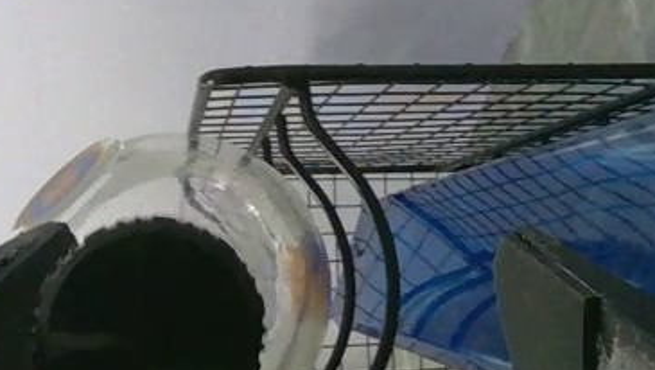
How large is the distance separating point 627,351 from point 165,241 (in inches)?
2.18

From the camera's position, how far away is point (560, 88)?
0.196 metres

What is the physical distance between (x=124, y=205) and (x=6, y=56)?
0.186m

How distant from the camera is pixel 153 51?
342 mm

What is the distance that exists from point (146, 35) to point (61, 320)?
261 millimetres

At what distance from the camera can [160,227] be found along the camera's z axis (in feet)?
0.313

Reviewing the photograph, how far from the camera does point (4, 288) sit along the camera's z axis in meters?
0.113

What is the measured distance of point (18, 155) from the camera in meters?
0.383

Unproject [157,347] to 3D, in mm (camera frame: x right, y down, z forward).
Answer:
(-20, 19, 93)

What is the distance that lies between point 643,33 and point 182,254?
21.5cm

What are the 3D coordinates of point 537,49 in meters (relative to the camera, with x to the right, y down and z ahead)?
(0.090, -0.058, 0.333)

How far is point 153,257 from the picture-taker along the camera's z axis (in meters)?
0.094

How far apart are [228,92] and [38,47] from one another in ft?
0.592

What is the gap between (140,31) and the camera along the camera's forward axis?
1.093ft

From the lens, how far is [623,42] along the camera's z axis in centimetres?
27.1

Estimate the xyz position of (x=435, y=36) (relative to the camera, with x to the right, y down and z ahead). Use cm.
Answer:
(5.0, -6.9, 35.8)

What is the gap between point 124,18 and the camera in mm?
327
